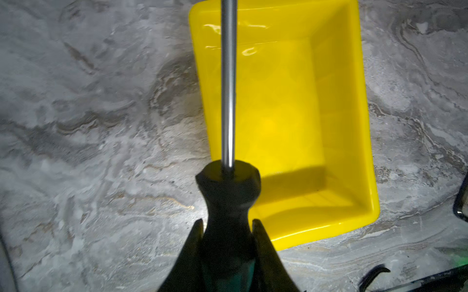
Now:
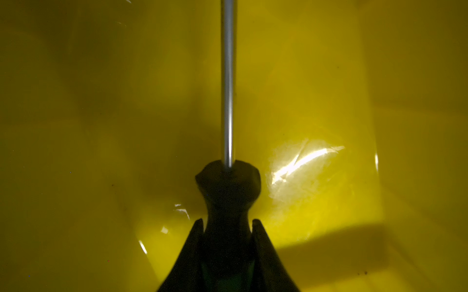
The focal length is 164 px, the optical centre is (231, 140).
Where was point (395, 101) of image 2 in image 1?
[327, 112]
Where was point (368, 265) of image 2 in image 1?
[319, 186]
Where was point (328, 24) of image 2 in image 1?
[308, 85]
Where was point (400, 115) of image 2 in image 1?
[328, 116]
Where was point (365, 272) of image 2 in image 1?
[318, 189]
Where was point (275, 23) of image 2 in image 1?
[291, 81]
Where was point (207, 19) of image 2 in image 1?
[268, 74]
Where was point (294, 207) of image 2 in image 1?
[291, 154]
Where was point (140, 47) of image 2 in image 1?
[242, 77]
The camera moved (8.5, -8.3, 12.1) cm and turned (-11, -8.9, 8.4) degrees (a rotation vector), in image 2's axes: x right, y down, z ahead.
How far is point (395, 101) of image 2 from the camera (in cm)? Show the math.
In image 1: (327, 112)
Lens distortion: small
With the camera's turn undone = (327, 112) rotated by (11, 8.9, -8.4) degrees = (364, 54)
Shift in y = 54 - 101 = -47 px
Pixels from centre = 54 - 140 = -86 px
Depth = (focal length * move down - pixels from centre * move ahead) / shift = (164 * (-8.3) - (-86) * 12.1) / (-47) = (-1361.2 - (-1040.6)) / (-47) = -320.6 / (-47) = 6.8 cm
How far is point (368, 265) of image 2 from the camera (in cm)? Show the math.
In image 1: (319, 186)
Lens distortion: small, but non-square pixels can throw off triangulation
Depth by eye: about 11.1 cm
